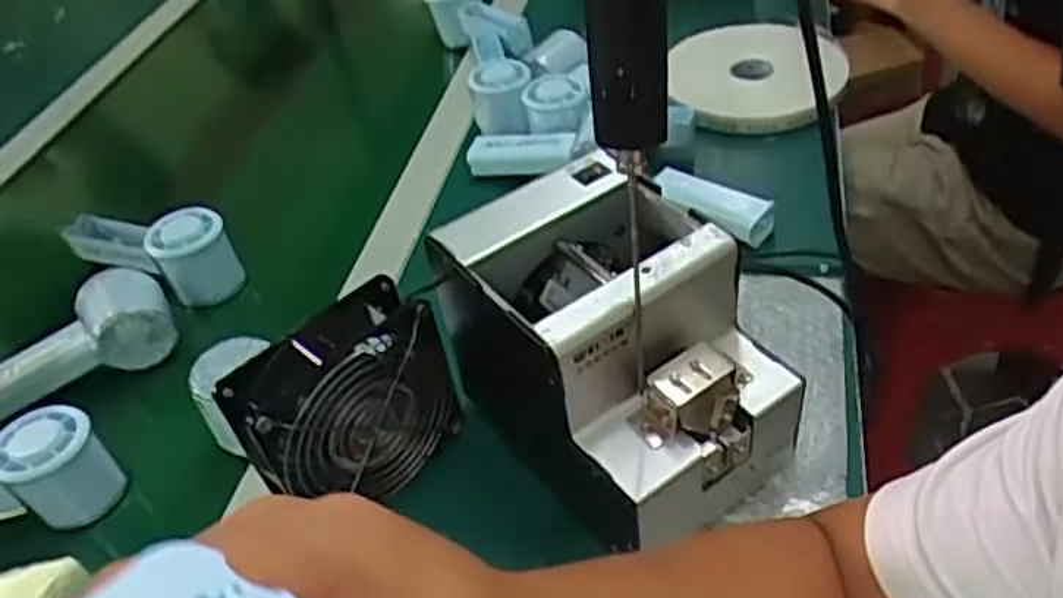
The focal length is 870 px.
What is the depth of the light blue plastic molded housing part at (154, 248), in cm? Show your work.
Opposite edges: (73, 253), (230, 241)
Real size ~ 12.8 cm
Size in the image = sqrt((230 - 73)**2 + (253 - 241)**2) = 157 px
Depth = focal length * real size / size in the image = 870 * 12.8 / 157 = 70.9 cm
